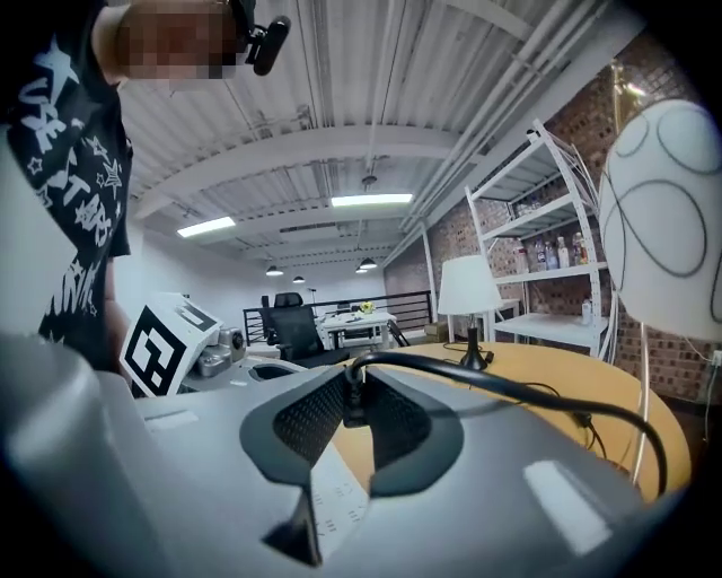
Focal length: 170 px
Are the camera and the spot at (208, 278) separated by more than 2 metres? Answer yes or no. yes
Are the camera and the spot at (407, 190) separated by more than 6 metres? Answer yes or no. no
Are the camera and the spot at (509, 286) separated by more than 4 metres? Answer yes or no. no
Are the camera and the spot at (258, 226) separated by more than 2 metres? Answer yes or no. yes
